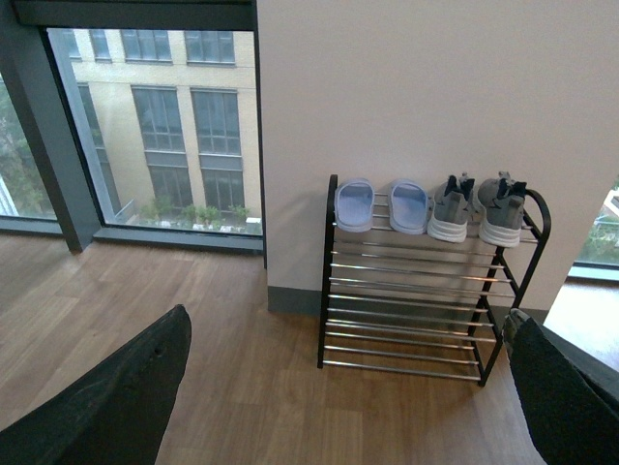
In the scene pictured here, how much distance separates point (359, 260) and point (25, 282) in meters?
1.273

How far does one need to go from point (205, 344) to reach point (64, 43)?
1.098m

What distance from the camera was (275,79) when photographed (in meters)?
0.848

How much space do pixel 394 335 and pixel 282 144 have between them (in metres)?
0.647

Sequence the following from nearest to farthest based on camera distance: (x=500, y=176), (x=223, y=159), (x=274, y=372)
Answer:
(x=500, y=176) < (x=274, y=372) < (x=223, y=159)

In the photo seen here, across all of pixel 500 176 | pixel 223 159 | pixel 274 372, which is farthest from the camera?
pixel 223 159

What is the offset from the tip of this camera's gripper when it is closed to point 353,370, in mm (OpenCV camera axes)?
(115, 350, 978)

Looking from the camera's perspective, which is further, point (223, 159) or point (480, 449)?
point (223, 159)

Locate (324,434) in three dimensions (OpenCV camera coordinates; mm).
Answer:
(38, 481, 940)

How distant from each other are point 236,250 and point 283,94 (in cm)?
81.3

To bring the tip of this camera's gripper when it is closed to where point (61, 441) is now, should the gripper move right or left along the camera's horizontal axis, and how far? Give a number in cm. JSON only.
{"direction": "left", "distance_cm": 4.7}

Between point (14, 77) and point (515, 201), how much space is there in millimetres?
1495

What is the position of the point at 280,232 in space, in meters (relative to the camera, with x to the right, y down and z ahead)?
(-0.080, -0.016, 1.061)

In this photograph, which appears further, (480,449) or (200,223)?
(200,223)

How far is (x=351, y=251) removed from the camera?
3.504 ft

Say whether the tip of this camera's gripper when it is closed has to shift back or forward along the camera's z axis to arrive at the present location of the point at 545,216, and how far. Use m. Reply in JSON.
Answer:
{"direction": "forward", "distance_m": 0.713}

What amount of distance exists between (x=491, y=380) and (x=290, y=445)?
1.835 feet

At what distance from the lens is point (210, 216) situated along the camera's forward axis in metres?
1.582

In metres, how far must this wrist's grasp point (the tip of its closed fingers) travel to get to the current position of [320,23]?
0.817

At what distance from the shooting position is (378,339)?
44.48 inches

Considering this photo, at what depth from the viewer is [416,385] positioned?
40.73 inches

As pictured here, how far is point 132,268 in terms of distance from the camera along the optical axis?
150.1 cm

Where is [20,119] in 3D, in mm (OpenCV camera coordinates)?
(-986, -403, 1306)

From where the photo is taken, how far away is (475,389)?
1.013m

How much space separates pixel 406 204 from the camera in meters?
0.909

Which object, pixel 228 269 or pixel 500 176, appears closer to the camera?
pixel 500 176

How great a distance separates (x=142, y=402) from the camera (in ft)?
0.253
